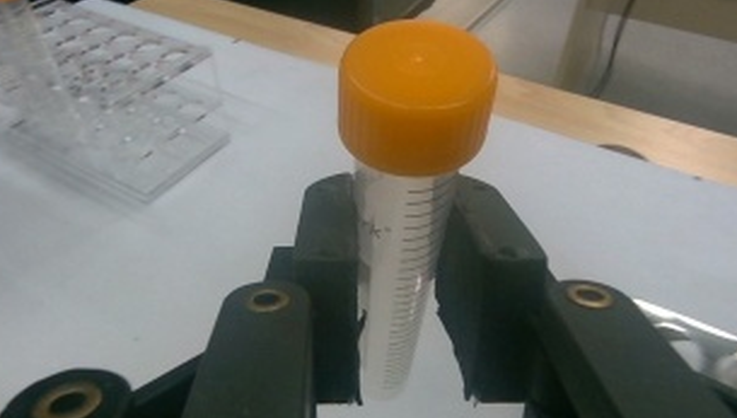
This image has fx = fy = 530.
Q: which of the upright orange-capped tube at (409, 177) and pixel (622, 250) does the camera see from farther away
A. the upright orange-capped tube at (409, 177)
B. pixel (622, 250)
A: B
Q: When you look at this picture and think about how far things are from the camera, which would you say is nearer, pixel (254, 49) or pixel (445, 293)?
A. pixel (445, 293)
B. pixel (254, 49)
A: A
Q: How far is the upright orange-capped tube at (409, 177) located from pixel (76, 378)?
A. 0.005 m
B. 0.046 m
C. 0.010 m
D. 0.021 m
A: B
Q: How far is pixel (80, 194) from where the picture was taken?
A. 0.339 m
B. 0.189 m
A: A
